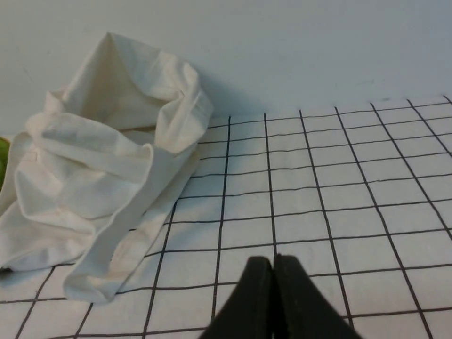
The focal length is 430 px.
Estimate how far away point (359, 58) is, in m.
0.55
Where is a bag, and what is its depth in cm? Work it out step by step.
Location: (103, 157)
Edges: (25, 126), (170, 209)
Span in the image = sqrt((170 - 25)^2 + (209 - 126)^2) = 167 px
Actual span: about 15.4 cm
Depth = focal length * actual span / span in the image = 430 * 15.4 / 167 = 39.7 cm
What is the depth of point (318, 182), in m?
0.44
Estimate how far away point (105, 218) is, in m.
0.38
